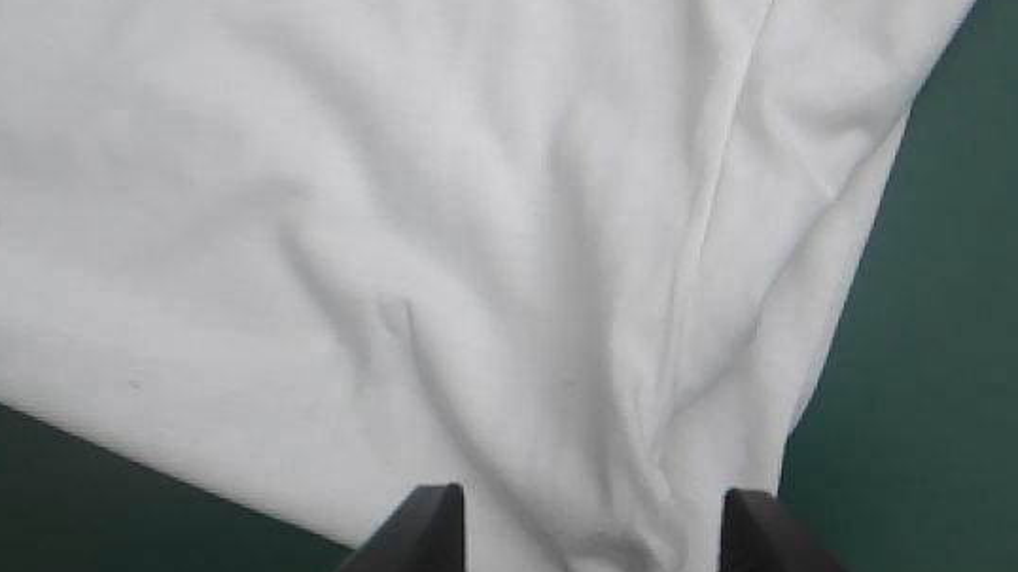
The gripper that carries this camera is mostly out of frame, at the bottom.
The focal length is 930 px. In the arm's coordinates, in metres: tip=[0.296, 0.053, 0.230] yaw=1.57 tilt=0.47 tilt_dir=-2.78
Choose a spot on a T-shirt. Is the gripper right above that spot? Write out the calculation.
T-shirt: pixel (379, 196)
Spot straight below the gripper: (663, 473)
Error right in the image: about -0.092 m
Error up in the image: about 0.078 m
Image right, in the arm's axes = (cos(yaw), sin(yaw)) = (cos(1.57), sin(1.57)) = (0.001, 1.000)
Image up, in the arm's axes = (-sin(yaw), cos(yaw)) = (-1.000, 0.001)
Move = error right * image right + error up * image up = -0.092 * (0.001, 1.000) + 0.078 * (-1.000, 0.001) = (-0.078, -0.092) m
New position = tip + move = (0.296, 0.053) + (-0.078, -0.092) = (0.218, -0.039) m
Length of the move = sqrt((-0.078)^2 + (-0.092)^2) = 0.121 m
Lined up (within 0.02 m)? 0.121 >= 0.02, so no
